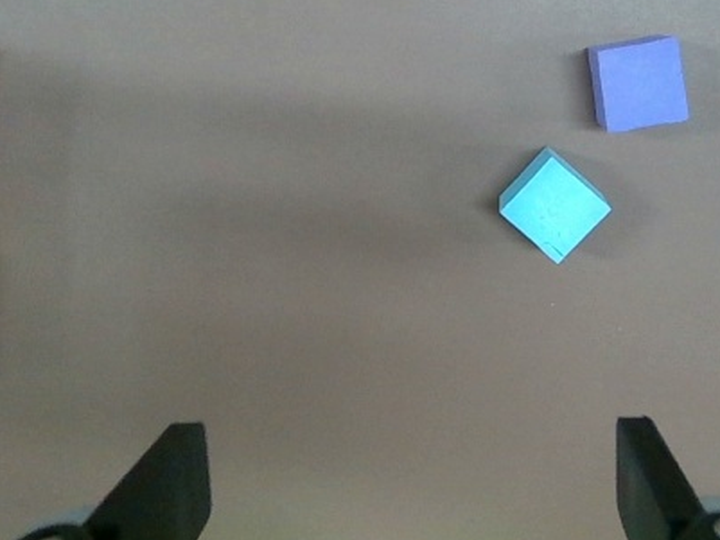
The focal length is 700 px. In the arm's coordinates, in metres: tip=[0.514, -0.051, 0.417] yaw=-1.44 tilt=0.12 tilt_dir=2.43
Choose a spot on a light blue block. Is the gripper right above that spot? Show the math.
Light blue block: pixel (550, 203)
Where the gripper would land: (486, 149)
Gap right in the image ~ 0.050 m
Gap up in the image ~ -0.032 m
Image right, in the arm's axes = (cos(yaw), sin(yaw)) = (cos(-1.44), sin(-1.44)) = (0.130, -0.991)
Image up, in the arm's axes = (-sin(yaw), cos(yaw)) = (0.991, 0.130)
Move = gap right * image right + gap up * image up = 0.050 * (0.130, -0.991) + (-0.032) * (0.991, 0.130) = (-0.025, -0.054) m
Goal = tip + move = (0.514, -0.051) + (-0.025, -0.054) = (0.489, -0.105) m
Distance to move = sqrt((-0.025)**2 + (-0.054)**2) = 0.060 m
Lined up (within 0.02 m)? 0.060 >= 0.02, so no
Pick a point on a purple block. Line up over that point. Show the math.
Purple block: pixel (638, 74)
Where the gripper would land: (486, 149)
Gap right in the image ~ 0.111 m
Gap up in the image ~ 0.064 m
Image right, in the arm's axes = (cos(yaw), sin(yaw)) = (cos(-1.44), sin(-1.44)) = (0.130, -0.991)
Image up, in the arm's axes = (-sin(yaw), cos(yaw)) = (0.991, 0.130)
Move = gap right * image right + gap up * image up = 0.111 * (0.130, -0.991) + 0.064 * (0.991, 0.130) = (0.078, -0.102) m
Goal = tip + move = (0.514, -0.051) + (0.078, -0.102) = (0.592, -0.153) m
Distance to move = sqrt(0.078**2 + (-0.102)**2) = 0.128 m
Lined up before moving (within 0.02 m)? 0.128 >= 0.02, so no
